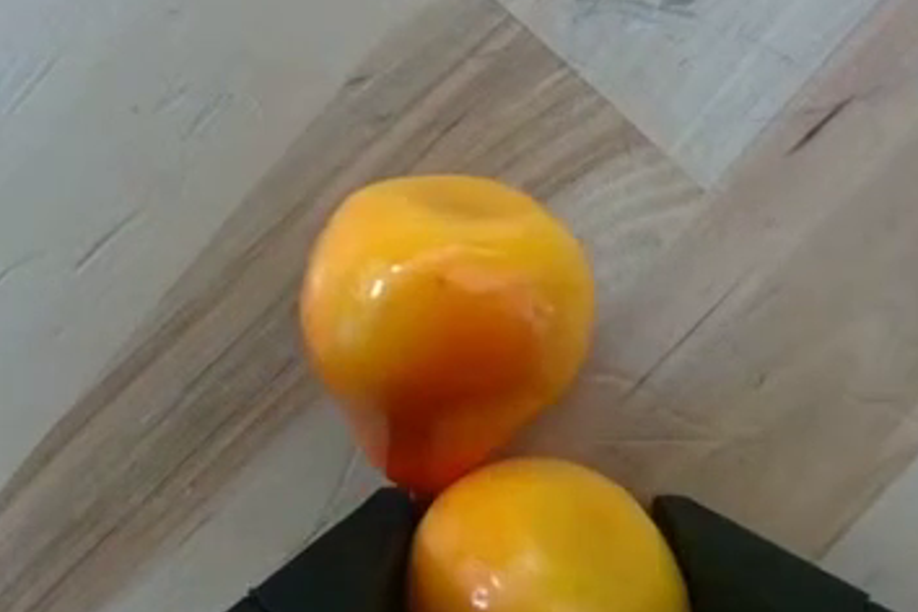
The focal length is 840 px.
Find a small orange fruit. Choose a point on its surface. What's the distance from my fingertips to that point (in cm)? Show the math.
Where the fingertips would meet: pixel (534, 528), depth ≈ 11.0 cm
Small orange fruit: pixel (444, 299), depth ≈ 7.7 cm
Ahead = object depth - fingertip depth = 7.7 - 11.0 = -3.3 cm
Right of the fingertips ≈ -1.1 cm
Down from the fingertips ≈ -2.7 cm
Straight-line distance = sqrt(ahead^2 + right^2 + down^2) = sqrt((-3.3)^2 + (-1.1)^2 + (-2.7)^2) = 4.4 cm
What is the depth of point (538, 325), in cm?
8.0
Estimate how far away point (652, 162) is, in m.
0.102
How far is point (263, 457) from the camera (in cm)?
10.7
